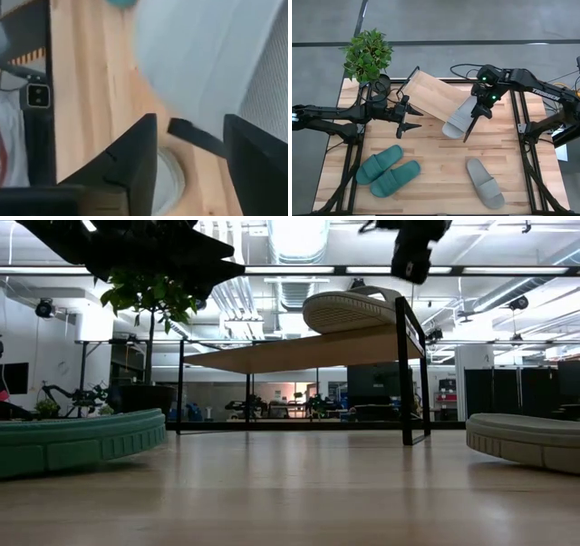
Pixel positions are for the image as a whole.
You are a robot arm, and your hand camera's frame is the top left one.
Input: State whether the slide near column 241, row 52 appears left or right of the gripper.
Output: right
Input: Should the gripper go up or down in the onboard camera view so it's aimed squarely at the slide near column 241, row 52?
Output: up
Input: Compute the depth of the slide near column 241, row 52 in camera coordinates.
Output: 152 mm
